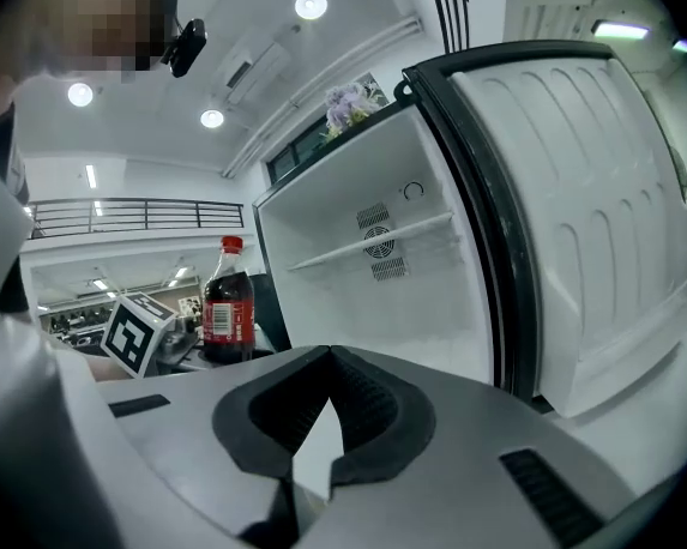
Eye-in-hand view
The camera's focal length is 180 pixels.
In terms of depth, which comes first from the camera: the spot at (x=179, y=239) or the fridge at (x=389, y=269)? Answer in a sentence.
The spot at (x=179, y=239) and the fridge at (x=389, y=269) differ in depth, and the closer of them is the fridge at (x=389, y=269).
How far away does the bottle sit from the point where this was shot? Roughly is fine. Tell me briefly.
The bottle is at a depth of 0.2m.
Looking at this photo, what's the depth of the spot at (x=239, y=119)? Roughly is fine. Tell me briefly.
The spot at (x=239, y=119) is at a depth of 2.9m.
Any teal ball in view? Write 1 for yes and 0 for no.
0
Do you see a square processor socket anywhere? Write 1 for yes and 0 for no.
0
